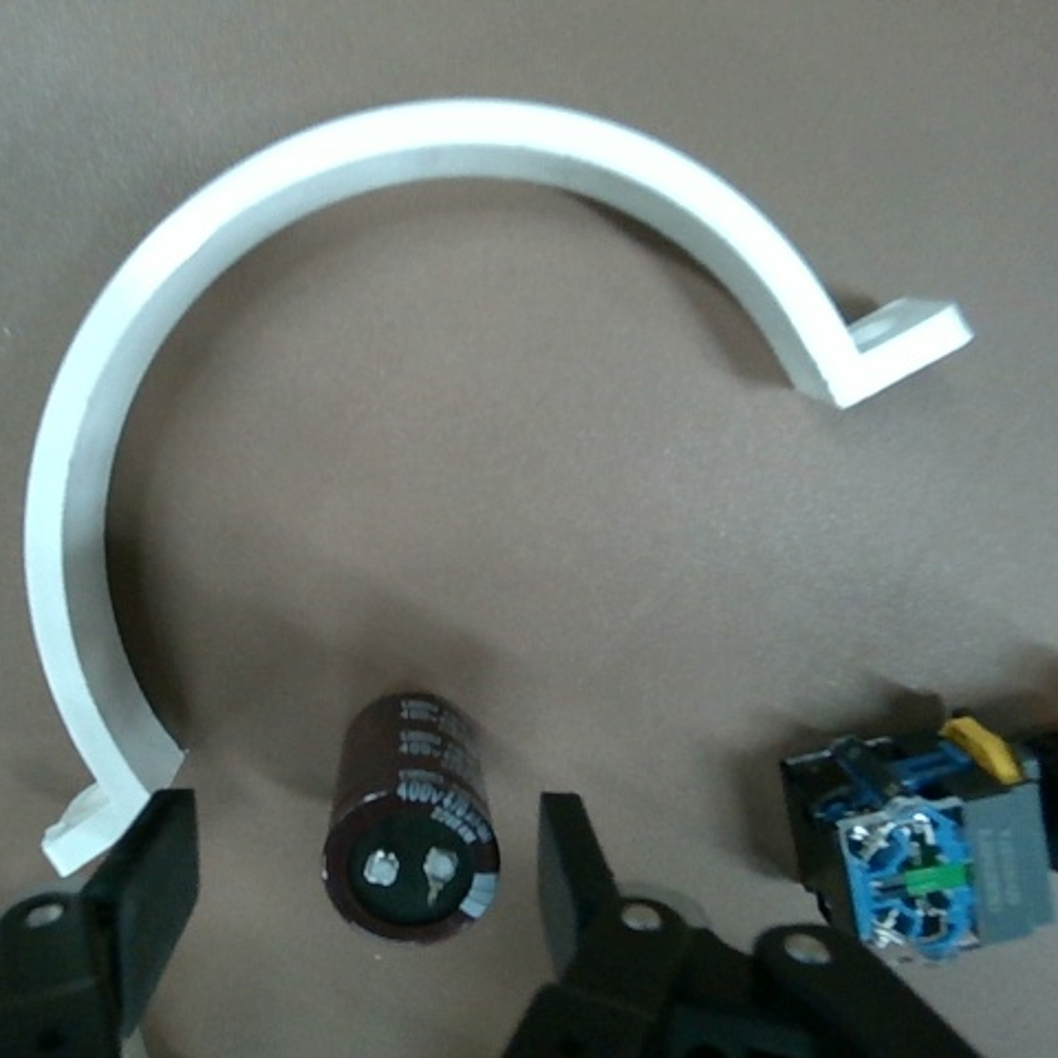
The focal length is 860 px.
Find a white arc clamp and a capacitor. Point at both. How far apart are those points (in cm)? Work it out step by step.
White arc clamp: pixel (364, 153), depth ≈ 14.0 cm
Capacitor: pixel (408, 847), depth ≈ 13.3 cm
Difference across the image ≈ 11.2 cm
Depth difference = 14.0 − 13.3 = 0.7 cm
Straight-line distance = √(difference across the image² + depth difference²) = √(11.2² + 0.7²) = 11.2 cm
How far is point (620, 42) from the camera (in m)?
0.159
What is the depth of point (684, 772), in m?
0.187
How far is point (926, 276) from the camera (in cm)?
16.8
